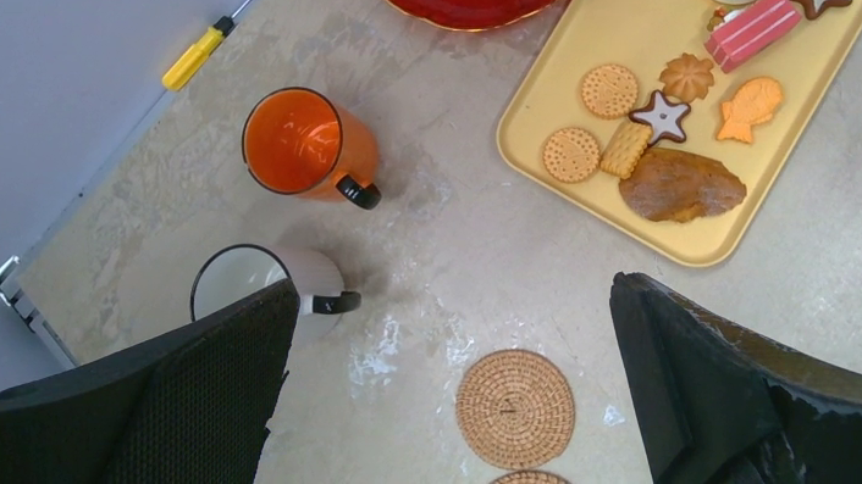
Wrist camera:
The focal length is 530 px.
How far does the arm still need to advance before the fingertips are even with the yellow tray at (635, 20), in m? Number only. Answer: 0.346
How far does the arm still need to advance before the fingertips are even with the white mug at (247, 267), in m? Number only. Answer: 0.157
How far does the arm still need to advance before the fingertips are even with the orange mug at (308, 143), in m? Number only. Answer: 0.287
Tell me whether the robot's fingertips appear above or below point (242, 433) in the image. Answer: above
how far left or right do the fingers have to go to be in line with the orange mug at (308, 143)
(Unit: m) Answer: left 0.162
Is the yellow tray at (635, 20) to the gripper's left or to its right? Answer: right
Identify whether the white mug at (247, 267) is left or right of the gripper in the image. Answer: left
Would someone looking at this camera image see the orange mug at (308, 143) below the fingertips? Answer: no
